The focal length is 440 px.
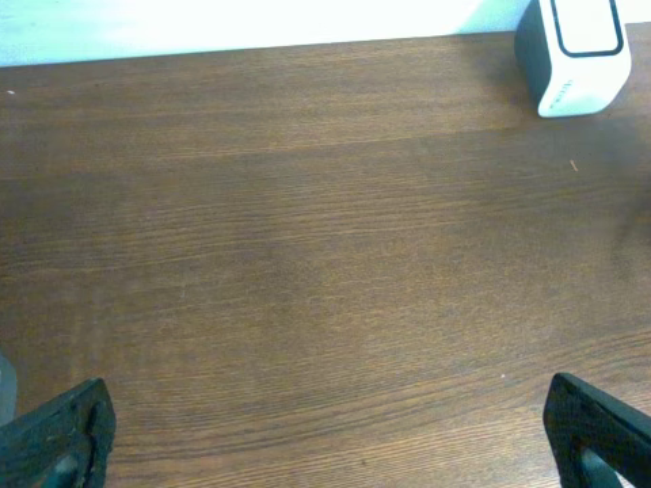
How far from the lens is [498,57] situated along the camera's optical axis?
52.3cm

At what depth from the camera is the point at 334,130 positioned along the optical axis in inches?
18.19

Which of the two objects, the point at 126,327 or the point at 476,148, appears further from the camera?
the point at 476,148

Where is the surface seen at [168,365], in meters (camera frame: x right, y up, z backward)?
(-0.125, -0.097, -0.353)

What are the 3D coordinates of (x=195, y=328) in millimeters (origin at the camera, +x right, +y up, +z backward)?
(-107, -70, -366)

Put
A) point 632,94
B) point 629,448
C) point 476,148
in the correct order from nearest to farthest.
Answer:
1. point 629,448
2. point 476,148
3. point 632,94

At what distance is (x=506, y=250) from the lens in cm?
41.2

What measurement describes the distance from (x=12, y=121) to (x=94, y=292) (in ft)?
0.707

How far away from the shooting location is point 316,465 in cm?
32.6

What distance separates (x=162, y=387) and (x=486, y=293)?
28.5 cm

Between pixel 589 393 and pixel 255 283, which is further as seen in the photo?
pixel 255 283

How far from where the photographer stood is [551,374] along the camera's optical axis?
364mm

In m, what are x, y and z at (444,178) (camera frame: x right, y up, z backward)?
(0.120, 0.067, -0.444)

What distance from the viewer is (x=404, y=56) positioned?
20.23 inches

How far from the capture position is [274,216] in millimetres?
415

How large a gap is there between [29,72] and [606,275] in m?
0.625

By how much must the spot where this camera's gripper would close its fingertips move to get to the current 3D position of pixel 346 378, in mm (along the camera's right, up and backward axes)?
(16, -75, -260)

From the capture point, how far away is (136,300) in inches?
14.73

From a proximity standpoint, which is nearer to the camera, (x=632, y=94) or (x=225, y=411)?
(x=225, y=411)

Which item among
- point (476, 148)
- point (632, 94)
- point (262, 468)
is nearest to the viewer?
point (262, 468)

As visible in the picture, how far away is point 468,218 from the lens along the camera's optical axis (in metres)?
0.425

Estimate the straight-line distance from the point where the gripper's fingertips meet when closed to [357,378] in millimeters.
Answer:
272

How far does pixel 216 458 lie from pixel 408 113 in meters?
0.379

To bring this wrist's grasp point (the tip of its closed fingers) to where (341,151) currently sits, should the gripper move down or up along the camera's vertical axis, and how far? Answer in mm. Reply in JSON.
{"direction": "up", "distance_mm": 129}

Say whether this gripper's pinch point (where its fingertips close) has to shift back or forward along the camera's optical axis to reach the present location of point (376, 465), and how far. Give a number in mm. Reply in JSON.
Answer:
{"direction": "forward", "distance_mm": 233}

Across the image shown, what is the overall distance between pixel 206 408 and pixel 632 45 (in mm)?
646

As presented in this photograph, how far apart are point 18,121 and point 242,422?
0.375 m
